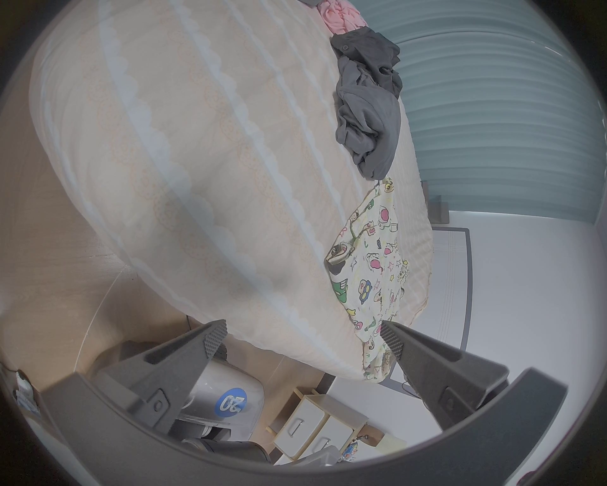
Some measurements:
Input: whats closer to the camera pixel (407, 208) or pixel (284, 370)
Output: Pixel (407, 208).
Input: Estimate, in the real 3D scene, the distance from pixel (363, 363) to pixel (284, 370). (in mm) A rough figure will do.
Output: 585 mm.
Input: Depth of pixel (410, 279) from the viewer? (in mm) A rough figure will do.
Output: 741 mm.
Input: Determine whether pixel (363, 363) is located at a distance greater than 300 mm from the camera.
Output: Yes.
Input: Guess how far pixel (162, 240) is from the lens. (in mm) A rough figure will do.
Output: 95 mm.
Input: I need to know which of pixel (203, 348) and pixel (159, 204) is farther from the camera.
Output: Pixel (159, 204).
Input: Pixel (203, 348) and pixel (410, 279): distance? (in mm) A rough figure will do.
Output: 914 mm.
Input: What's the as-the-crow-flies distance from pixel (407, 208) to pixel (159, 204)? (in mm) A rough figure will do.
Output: 812 mm.
